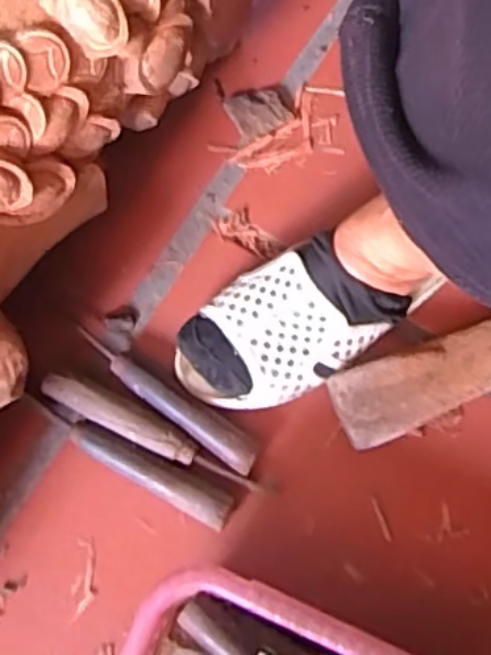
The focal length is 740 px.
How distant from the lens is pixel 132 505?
1.698ft

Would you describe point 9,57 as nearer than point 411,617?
Yes

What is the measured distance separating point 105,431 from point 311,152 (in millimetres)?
252

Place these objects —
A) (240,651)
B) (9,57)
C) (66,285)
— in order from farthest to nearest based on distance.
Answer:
(66,285) → (240,651) → (9,57)

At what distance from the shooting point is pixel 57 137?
41.8cm

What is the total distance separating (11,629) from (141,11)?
0.393 m

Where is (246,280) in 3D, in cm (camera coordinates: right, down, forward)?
(0.1, -3.3, 50.6)

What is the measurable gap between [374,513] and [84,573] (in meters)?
0.192

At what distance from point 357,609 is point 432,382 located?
0.148m

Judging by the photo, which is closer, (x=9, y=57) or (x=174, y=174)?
(x=9, y=57)

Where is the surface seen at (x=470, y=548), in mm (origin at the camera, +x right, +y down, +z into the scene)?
(146, 141, 507)

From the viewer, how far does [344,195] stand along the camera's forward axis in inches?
21.49

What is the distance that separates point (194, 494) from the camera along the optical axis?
1.632ft

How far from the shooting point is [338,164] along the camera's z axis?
1.809 feet

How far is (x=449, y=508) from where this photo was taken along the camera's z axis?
0.513 m

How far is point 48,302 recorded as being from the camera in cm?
53.6

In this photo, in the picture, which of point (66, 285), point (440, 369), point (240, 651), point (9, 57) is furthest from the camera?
point (66, 285)

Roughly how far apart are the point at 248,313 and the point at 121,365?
3.73 inches

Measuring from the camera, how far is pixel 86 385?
1.698ft

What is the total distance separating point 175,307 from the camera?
0.546m

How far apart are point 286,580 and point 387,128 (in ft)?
1.282

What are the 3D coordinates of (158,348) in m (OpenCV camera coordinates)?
(-0.062, 0.013, 0.538)
